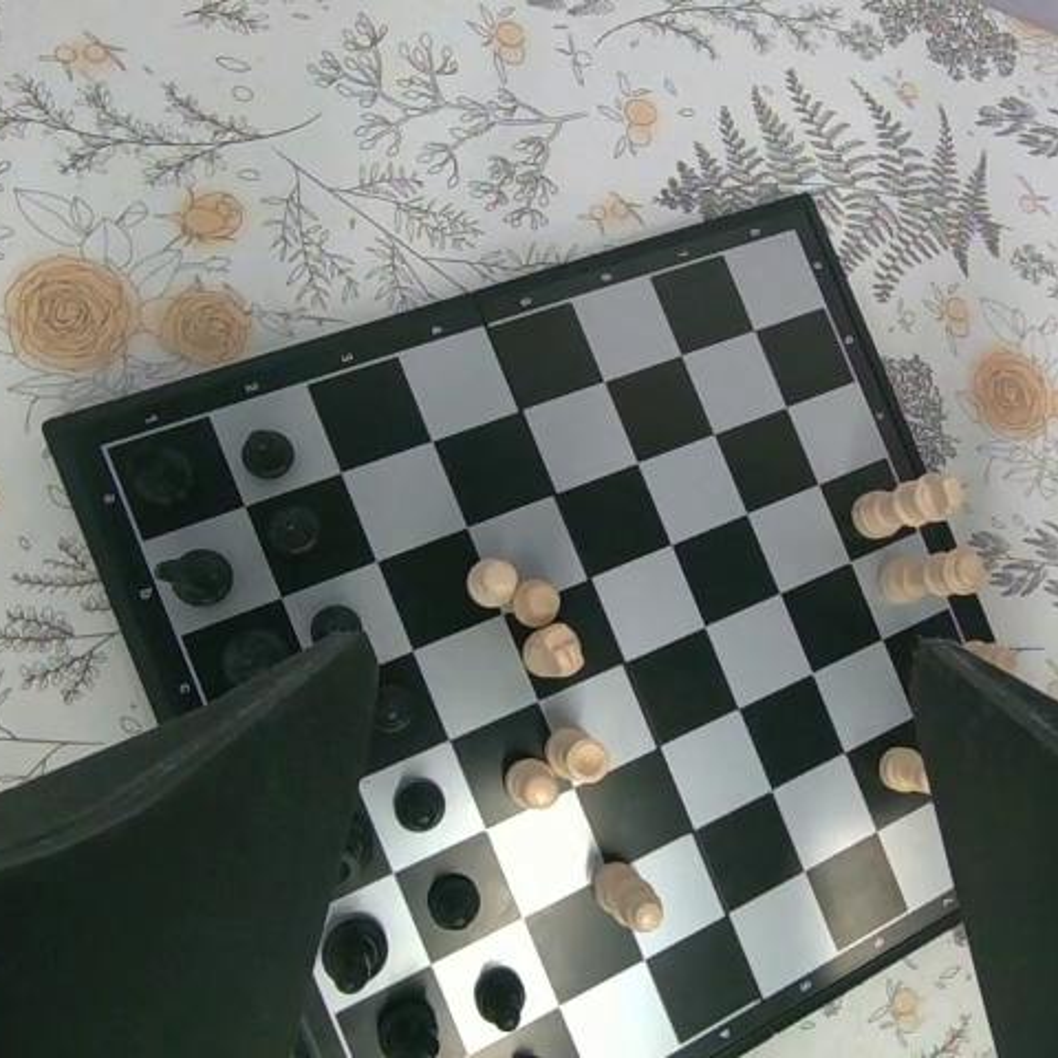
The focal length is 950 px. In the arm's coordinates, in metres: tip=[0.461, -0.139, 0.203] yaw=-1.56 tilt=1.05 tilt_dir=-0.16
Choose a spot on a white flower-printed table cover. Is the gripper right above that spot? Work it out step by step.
White flower-printed table cover: pixel (69, 197)
Where the gripper would land: (501, 673)
Gap right in the image ≈ -0.147 m
Gap up in the image ≈ 0.156 m
Image right, in the arm's axes = (cos(yaw), sin(yaw)) = (cos(-1.56), sin(-1.56)) = (0.011, -1.000)
Image up, in the arm's axes = (-sin(yaw), cos(yaw)) = (1.000, 0.011)
Move = gap right × image right + gap up × image up = -0.147 × (0.011, -1.000) + 0.156 × (1.000, 0.011) = (0.154, 0.149) m
Target = tip + move = (0.461, -0.139) + (0.154, 0.149) = (0.615, 0.010) m
Distance to move = √(0.154² + 0.149²) = 0.214 m
Lined up (within 0.02 m)? 0.214 ≥ 0.02, so no
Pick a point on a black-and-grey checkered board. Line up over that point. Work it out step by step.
Black-and-grey checkered board: pixel (633, 439)
Where the gripper would land: (501, 673)
Gap right in the image ≈ 0.044 m
Gap up in the image ≈ 0.084 m
Image right, in the arm's axes = (cos(yaw), sin(yaw)) = (cos(-1.56), sin(-1.56)) = (0.011, -1.000)
Image up, in the arm's axes = (-sin(yaw), cos(yaw)) = (1.000, 0.011)
Move = gap right × image right + gap up × image up = 0.044 × (0.011, -1.000) + 0.084 × (1.000, 0.011) = (0.084, -0.043) m
Target = tip + move = (0.461, -0.139) + (0.084, -0.043) = (0.545, -0.182) m
Distance to move = √(0.084² + (-0.043)²) = 0.094 m
Lined up before moving (within 0.02 m)? 0.094 ≥ 0.02, so no
